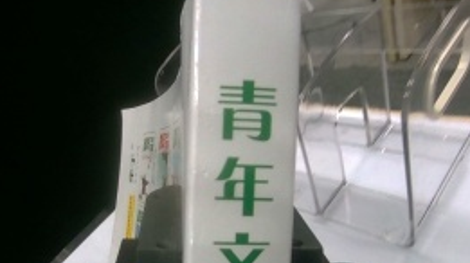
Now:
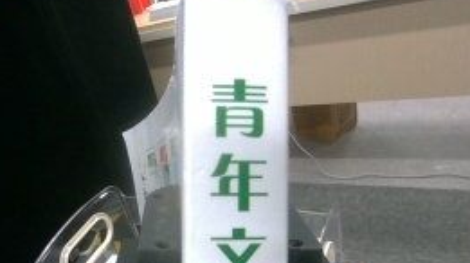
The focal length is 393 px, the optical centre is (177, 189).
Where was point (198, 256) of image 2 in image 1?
moved
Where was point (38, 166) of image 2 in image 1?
[156, 49]
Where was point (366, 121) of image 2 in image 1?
out of view
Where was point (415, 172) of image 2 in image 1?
out of view
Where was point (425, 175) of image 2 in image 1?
out of view
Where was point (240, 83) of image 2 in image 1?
moved
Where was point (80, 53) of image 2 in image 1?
out of view
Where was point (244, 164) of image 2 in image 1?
moved
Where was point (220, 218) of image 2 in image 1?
moved
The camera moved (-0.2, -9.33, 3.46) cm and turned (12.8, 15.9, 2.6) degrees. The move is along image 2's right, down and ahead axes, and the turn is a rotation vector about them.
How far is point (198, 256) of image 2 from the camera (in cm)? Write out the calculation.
Same point in image 1: it moved, so can't triangulate
Depth by eye: about 7.1 cm
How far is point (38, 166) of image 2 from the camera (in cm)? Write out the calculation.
Same point in image 1: (156, 49)
Lens distortion: small
Without the rotation = (156, 49) rotated by (-12.8, -15.9, -2.6) degrees = (41, 141)
Disparity in y = 141 - 166 = -25 px
Pixels from centre = 141 - 189 = -48 px
Depth = (focal length * move down - pixels from centre * move ahead) / disparity = (393 * (-9.33) - (-48) * 3.46) / (-25) = (-3666.69 - (-166.08)) / (-25) = -3500.61 / (-25) = 140.0 cm
